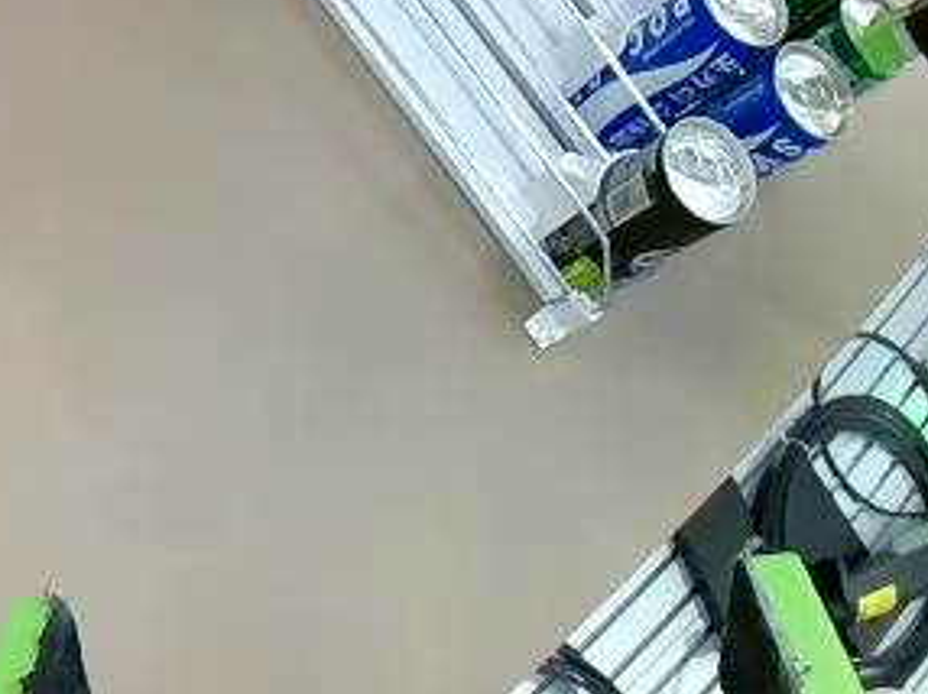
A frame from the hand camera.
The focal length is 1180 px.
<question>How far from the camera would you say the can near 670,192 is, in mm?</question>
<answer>506 millimeters</answer>
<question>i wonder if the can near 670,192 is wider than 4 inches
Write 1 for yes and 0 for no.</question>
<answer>0</answer>
